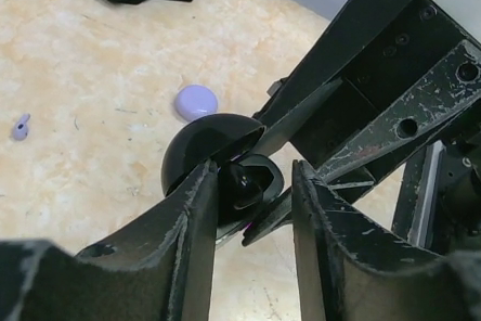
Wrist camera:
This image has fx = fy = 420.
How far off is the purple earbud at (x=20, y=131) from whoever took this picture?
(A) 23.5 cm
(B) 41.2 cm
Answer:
(B)
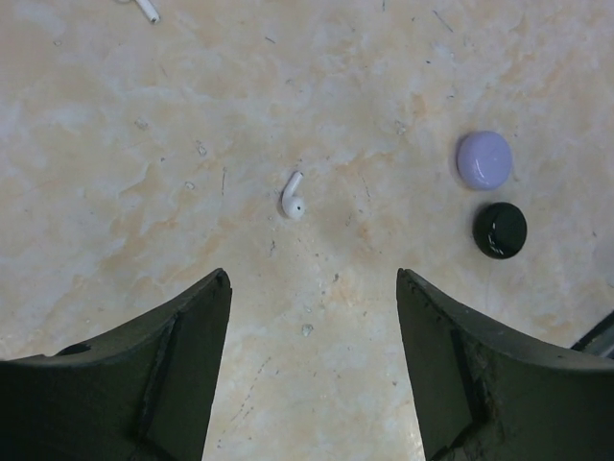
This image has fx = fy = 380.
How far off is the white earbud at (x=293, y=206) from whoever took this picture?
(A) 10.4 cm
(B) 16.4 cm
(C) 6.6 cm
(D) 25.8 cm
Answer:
(D)
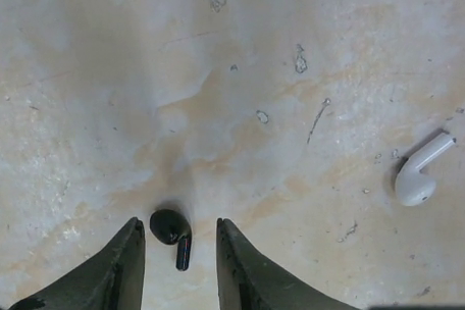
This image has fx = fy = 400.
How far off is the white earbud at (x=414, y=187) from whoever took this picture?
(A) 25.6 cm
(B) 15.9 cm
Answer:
(B)
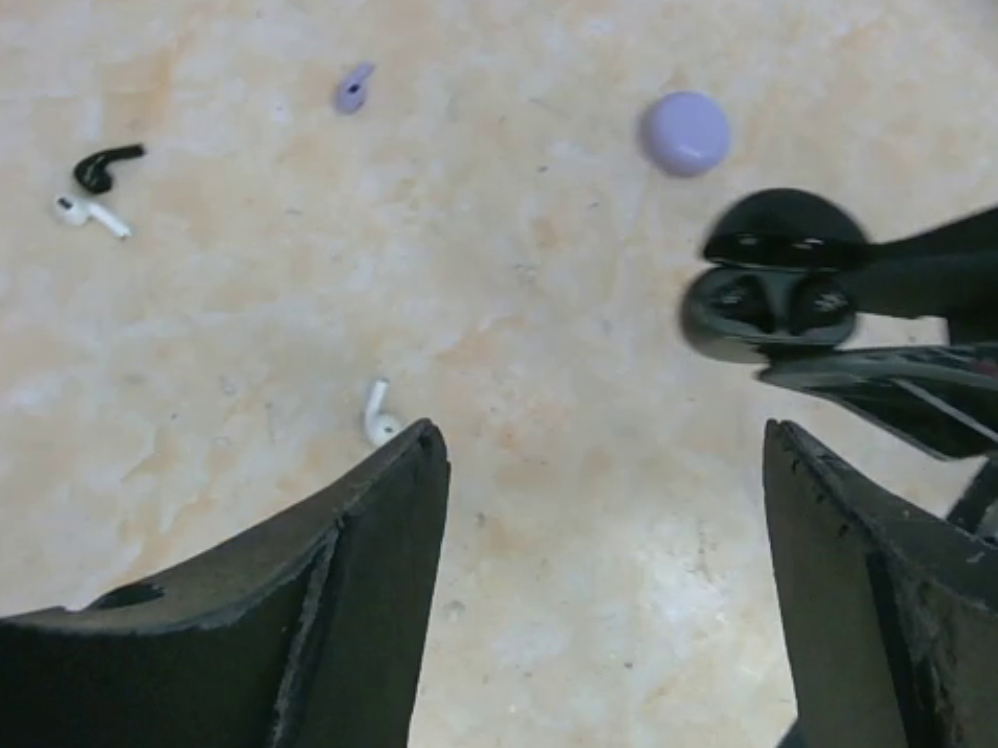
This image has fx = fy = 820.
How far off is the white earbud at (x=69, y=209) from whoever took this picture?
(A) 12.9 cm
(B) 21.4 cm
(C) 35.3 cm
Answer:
(C)
